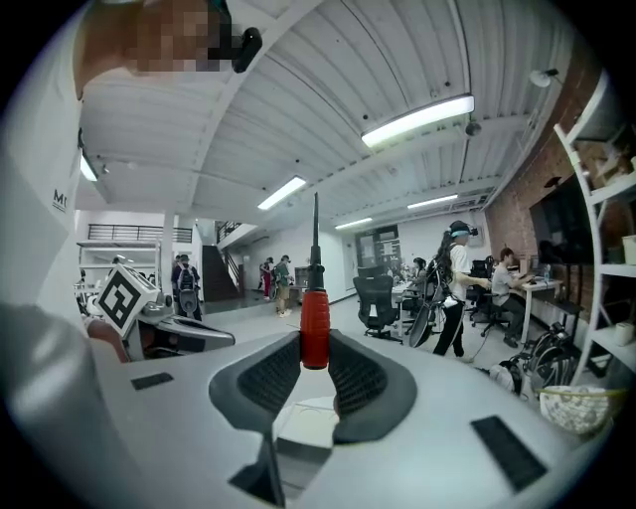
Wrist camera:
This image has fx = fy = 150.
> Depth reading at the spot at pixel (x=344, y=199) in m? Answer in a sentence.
The distance from the camera to the spot at pixel (x=344, y=199) is 3.54 meters.
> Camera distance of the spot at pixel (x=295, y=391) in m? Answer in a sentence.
The estimated depth of the spot at pixel (x=295, y=391) from the camera is 1.19 meters.
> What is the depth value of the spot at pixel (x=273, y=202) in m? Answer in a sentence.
From the lens, the spot at pixel (x=273, y=202) is about 2.51 meters away.
